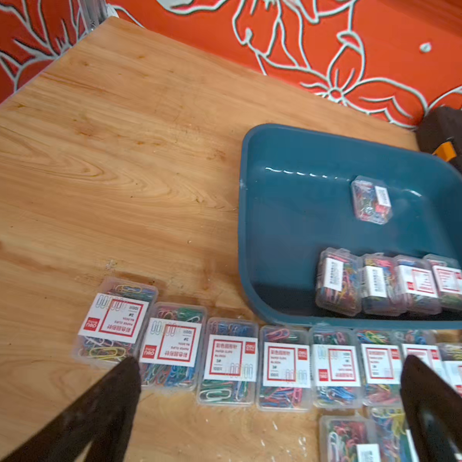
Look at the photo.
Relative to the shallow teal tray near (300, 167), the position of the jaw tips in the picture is lower.
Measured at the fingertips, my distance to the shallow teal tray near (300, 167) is 0.34 m.
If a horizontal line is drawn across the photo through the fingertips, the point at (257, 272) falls above it.
